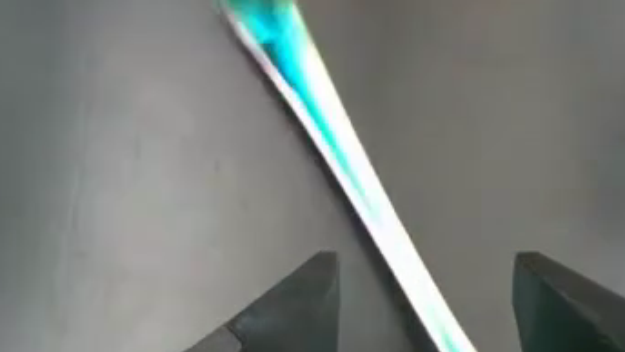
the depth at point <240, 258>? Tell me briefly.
Point <240, 258> sits 14.8cm from the camera.
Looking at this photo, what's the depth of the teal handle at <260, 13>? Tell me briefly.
Looking through the camera, the teal handle at <260, 13> is about 17.5cm away.
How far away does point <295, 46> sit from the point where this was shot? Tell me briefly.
Measured from the camera, point <295, 46> is 16.8cm away.
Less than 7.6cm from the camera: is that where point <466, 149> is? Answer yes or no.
No
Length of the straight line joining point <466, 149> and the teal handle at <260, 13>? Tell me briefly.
As the crow flies, point <466, 149> to the teal handle at <260, 13> is 7.2cm.
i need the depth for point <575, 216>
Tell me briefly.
The camera is separated from point <575, 216> by 15.7cm.
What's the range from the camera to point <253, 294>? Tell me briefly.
Point <253, 294> lies at roughly 14.5cm from the camera.
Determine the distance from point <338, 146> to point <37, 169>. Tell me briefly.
The real-world distance between point <338, 146> and point <37, 169> is approximately 7.6cm.
